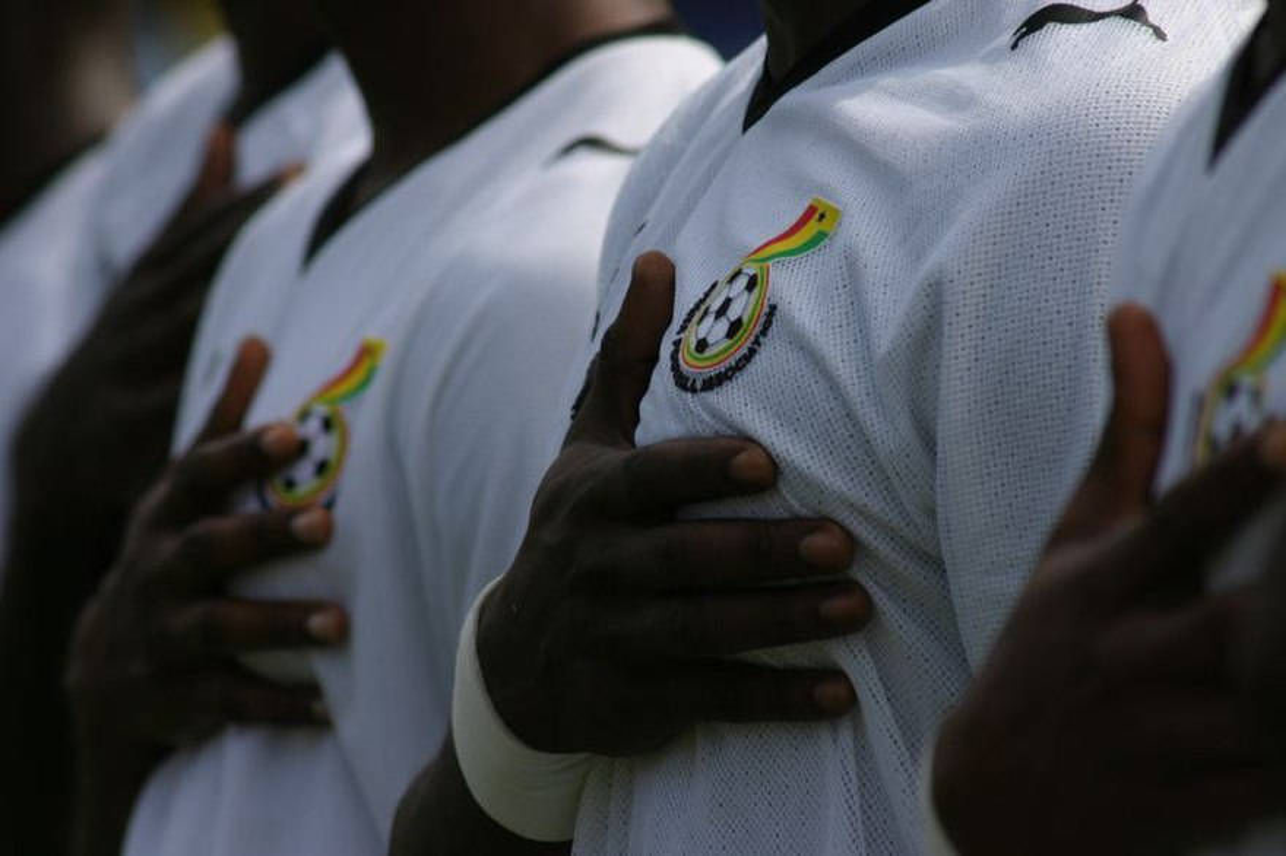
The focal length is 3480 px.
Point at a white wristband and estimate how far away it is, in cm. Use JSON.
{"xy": [507, 758], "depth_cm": 127.5}
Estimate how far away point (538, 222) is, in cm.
151.0
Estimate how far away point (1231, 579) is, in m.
0.939
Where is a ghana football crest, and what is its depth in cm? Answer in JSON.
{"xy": [741, 307], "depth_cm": 119.7}
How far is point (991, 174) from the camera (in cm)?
115.2
